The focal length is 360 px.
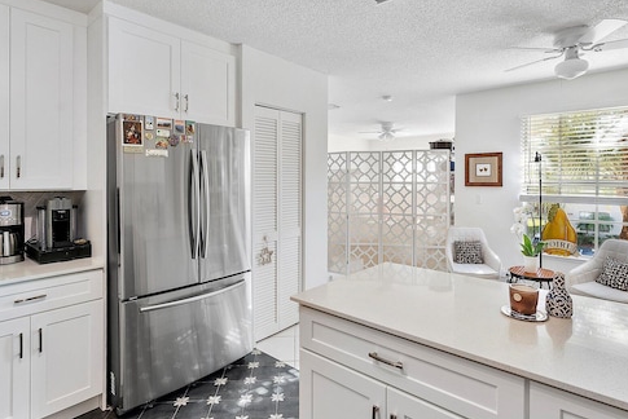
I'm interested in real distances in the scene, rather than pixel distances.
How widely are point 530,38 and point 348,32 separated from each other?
4.77ft

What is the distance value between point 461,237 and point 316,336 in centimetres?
329

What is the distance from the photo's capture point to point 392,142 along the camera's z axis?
9.71 meters

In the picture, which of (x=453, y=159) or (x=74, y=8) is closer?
(x=74, y=8)

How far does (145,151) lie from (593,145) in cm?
434

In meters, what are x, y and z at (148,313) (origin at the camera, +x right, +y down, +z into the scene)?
(-1.01, 0.63, 2.27)

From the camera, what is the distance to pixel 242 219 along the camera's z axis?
279 centimetres

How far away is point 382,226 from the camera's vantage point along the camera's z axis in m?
5.04

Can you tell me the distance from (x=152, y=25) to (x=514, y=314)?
2751 millimetres

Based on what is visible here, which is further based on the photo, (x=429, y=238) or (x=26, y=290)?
(x=429, y=238)

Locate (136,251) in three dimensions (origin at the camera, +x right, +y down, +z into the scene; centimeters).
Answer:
(-105, 25, 221)

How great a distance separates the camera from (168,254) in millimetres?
2348

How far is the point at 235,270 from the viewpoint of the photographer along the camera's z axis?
2746 mm

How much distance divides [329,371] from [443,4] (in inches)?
88.9

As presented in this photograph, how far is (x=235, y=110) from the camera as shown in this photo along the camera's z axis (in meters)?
3.01

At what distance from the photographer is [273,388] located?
2574 mm

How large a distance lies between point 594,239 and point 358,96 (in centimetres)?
320

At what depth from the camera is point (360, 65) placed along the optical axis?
3.51m

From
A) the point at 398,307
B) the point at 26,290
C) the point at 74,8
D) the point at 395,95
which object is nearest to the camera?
the point at 398,307

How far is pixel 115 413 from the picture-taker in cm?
230

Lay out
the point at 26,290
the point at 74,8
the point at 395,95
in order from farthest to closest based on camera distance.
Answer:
the point at 395,95 → the point at 74,8 → the point at 26,290

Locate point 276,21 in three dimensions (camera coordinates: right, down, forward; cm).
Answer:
(-26, -134, 256)

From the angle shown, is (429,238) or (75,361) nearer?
(75,361)
